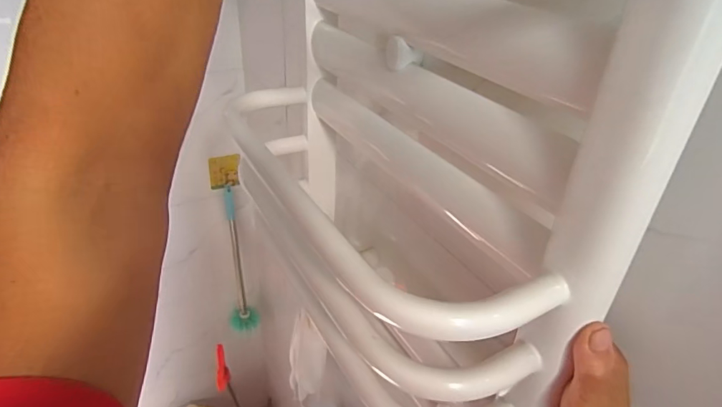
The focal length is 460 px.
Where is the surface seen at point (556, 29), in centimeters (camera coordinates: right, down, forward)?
(11.1, -9.9, 26.4)

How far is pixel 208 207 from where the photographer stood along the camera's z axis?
1.16 metres

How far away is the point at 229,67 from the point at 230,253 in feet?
1.60

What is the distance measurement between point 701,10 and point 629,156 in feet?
0.23

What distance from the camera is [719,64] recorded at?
0.21 meters

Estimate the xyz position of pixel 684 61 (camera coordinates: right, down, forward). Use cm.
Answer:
(14.4, -6.3, 20.6)

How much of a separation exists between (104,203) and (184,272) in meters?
1.08

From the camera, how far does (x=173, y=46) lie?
0.21 metres

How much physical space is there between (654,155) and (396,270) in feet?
1.41

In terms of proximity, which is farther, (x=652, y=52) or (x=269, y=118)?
(x=269, y=118)

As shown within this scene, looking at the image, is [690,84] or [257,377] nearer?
[690,84]

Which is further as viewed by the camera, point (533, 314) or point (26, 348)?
point (533, 314)

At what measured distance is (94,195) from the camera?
0.20 m

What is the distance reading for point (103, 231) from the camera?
7.73 inches

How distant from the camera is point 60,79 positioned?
18.3cm

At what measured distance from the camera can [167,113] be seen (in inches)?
8.75

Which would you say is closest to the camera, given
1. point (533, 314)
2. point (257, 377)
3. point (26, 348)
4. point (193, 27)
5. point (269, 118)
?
point (26, 348)

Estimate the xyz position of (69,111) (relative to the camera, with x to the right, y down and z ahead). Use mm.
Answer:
(-118, -37, 188)

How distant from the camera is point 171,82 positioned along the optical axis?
8.59 inches

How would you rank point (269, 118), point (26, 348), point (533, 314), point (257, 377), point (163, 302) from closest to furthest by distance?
point (26, 348)
point (533, 314)
point (269, 118)
point (163, 302)
point (257, 377)

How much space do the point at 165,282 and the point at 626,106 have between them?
3.882ft

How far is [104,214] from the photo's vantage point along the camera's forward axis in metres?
0.20

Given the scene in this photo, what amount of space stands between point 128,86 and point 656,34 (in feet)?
0.76
